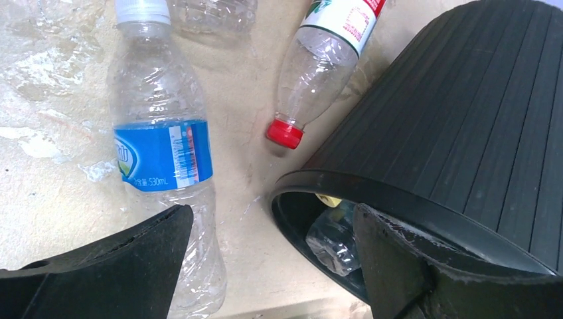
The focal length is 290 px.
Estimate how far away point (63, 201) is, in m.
0.197
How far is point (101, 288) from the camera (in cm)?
7.5
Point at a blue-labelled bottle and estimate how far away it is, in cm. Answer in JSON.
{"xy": [157, 106], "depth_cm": 17.2}
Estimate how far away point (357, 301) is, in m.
0.406
